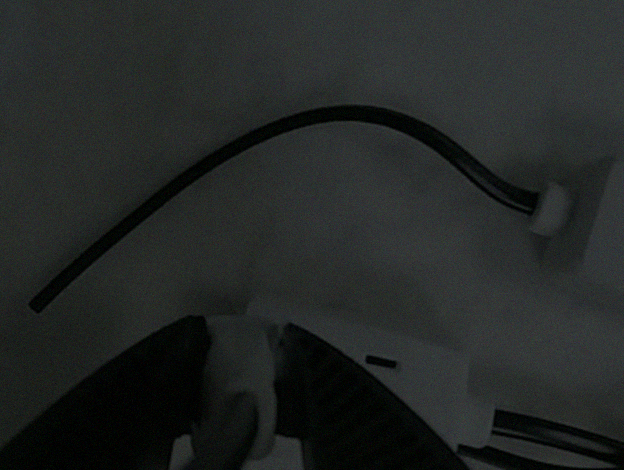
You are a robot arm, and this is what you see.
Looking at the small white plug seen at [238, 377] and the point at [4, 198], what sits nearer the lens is the small white plug seen at [238, 377].
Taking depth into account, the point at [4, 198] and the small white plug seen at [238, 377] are 0.091 m apart.
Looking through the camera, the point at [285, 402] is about 0.123 m away.
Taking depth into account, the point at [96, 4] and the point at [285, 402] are 0.115 m apart.
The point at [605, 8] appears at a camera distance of 0.184 m.
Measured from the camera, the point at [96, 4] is 0.183 m away.
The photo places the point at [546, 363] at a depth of 0.175 m.
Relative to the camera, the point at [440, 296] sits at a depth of 0.176 m.
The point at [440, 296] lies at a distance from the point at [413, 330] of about 0.010 m.
